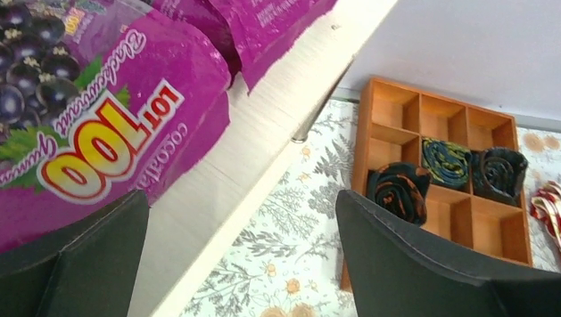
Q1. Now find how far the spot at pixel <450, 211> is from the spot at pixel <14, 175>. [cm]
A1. 62

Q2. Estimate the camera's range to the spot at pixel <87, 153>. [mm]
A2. 147

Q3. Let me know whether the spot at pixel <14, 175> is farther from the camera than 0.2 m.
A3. no

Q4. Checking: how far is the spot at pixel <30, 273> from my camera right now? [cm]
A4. 7

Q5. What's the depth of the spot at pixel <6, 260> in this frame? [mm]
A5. 75

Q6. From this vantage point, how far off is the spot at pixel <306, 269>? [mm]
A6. 552

